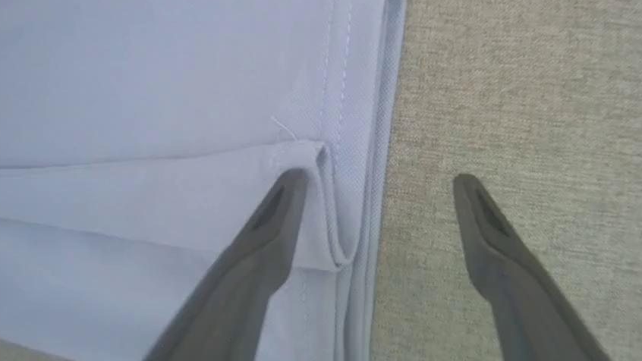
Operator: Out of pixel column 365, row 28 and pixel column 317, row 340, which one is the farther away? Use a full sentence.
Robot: Given pixel column 365, row 28 and pixel column 317, row 340, the farther one from the lens is pixel column 317, row 340.
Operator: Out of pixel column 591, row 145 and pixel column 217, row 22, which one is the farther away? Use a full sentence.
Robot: Given pixel column 591, row 145 and pixel column 217, row 22, the farther one from the lens is pixel column 217, row 22.
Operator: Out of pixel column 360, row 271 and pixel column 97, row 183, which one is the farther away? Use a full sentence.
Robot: Given pixel column 360, row 271 and pixel column 97, row 183, the farther one from the lens is pixel column 97, row 183.
